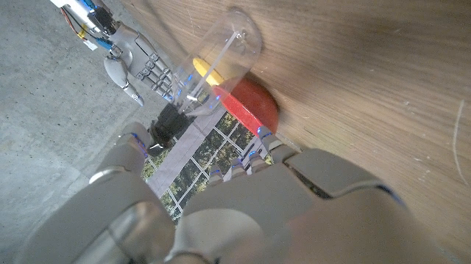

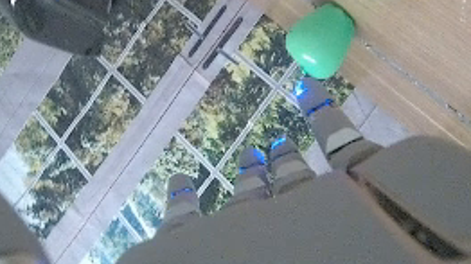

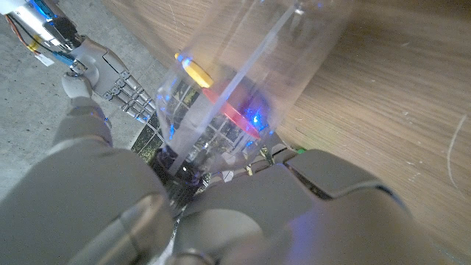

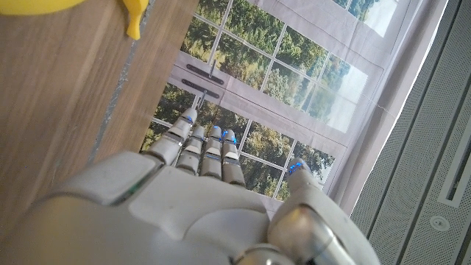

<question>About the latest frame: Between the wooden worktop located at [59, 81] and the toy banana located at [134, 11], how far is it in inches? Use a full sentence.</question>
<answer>The actual distance between the toy banana located at [134, 11] and the wooden worktop located at [59, 81] is close to 4.3 in.</answer>
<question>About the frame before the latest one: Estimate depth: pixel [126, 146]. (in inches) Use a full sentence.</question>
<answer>As far as I can tell, pixel [126, 146] is 41.8 in from the camera.</answer>
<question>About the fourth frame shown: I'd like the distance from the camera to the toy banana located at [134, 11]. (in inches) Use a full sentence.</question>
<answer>The camera is separated from the toy banana located at [134, 11] by 7.8 in.</answer>
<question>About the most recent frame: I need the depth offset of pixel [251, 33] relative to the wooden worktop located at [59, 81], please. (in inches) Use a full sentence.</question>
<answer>Depth-wise, pixel [251, 33] exceeds the wooden worktop located at [59, 81] by 15.5 in.</answer>
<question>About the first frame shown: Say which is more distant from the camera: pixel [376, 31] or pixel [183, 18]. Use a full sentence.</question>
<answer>Of pixel [376, 31] and pixel [183, 18], the one sitting further away is pixel [183, 18].</answer>
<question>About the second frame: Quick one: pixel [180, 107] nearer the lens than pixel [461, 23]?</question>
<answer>No</answer>
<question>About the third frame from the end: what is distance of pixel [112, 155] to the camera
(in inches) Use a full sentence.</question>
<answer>The scene depth at pixel [112, 155] is 34.2 in.</answer>
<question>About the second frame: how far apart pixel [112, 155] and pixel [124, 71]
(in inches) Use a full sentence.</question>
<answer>A string stretched from pixel [112, 155] to pixel [124, 71] would measure 6.9 in.</answer>
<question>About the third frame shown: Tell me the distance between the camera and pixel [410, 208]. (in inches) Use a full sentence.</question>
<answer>Pixel [410, 208] lies at roughly 9.3 in from the camera.</answer>
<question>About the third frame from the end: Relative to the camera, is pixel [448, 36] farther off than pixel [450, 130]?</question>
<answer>No</answer>
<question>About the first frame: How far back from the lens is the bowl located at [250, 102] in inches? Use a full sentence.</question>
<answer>From the lens, the bowl located at [250, 102] is about 10.3 in away.</answer>
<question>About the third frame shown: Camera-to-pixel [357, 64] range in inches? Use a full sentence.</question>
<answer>The distance from the camera to pixel [357, 64] is 4.6 in.</answer>
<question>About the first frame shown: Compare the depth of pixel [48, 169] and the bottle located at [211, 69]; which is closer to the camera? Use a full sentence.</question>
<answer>Between pixel [48, 169] and the bottle located at [211, 69], the one that comes first in depth is the bottle located at [211, 69].</answer>
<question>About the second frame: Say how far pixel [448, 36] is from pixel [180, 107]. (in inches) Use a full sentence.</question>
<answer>Pixel [180, 107] lies at a distance from pixel [448, 36] of about 23.1 in.</answer>
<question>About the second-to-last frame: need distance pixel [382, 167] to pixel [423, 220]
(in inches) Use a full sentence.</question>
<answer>The straight-line distance between pixel [382, 167] and pixel [423, 220] is 4.9 in.</answer>
